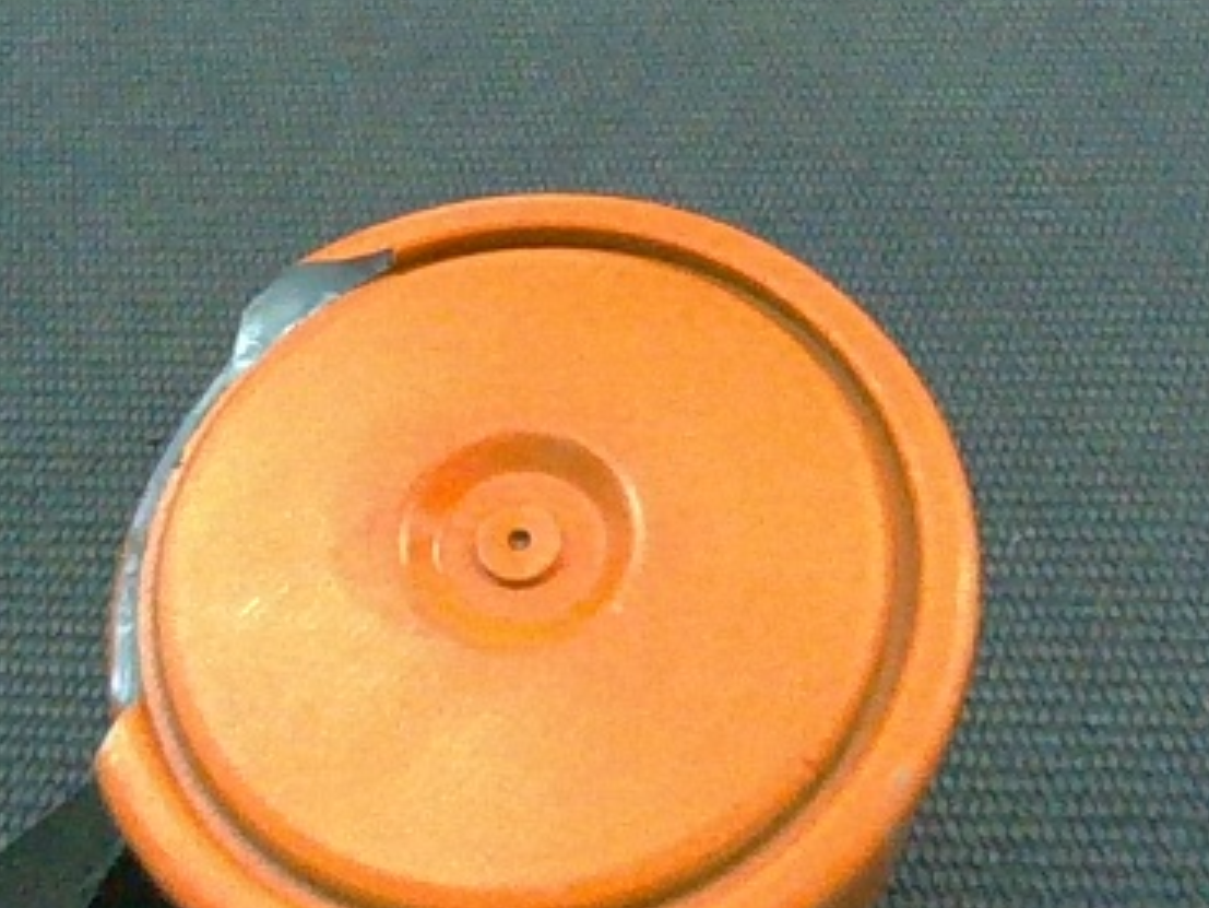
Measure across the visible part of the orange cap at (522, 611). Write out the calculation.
Physical size: about 4.3 cm
Edge pixels: (181, 440), (913, 807)
Size in the image = sqrt((913 - 181)^2 + (807 - 440)^2) = 819 px
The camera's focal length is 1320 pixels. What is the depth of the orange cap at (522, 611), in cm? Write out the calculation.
Depth = focal length * physical size / size in the image = 1320 * 4.3 / 819 = 6.9 cm
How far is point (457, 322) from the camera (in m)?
0.073
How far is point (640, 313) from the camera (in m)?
0.073
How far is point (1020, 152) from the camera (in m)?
0.186
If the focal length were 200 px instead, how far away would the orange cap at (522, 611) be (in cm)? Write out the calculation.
Depth = focal length * physical size / size in the image = 200 * 4.3 / 819 = 1.1 cm
